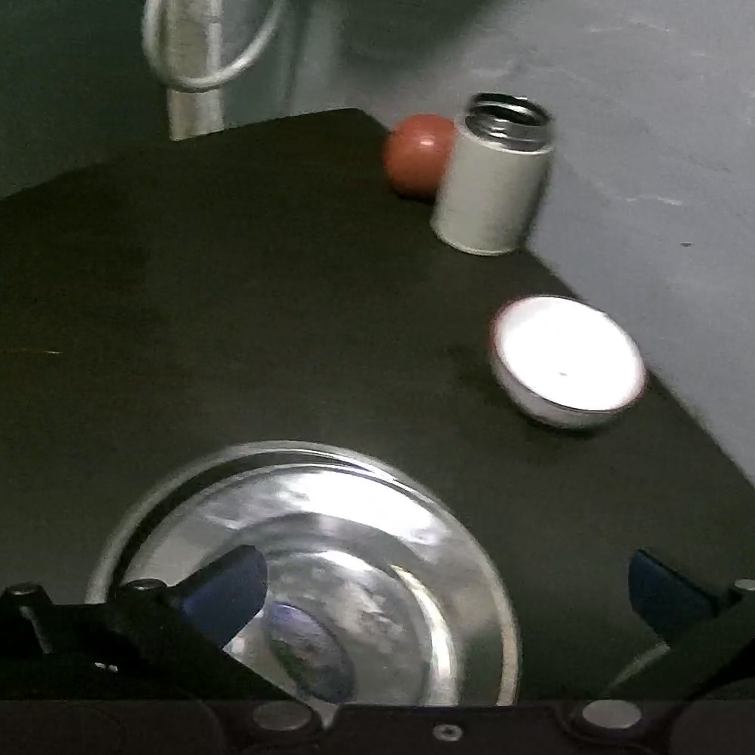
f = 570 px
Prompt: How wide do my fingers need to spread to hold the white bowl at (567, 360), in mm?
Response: 89 mm

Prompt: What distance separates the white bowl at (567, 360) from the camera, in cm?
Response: 33.9 cm

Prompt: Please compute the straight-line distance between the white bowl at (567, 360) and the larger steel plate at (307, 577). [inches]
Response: 7.8 in

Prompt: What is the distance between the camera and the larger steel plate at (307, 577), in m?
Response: 0.238 m

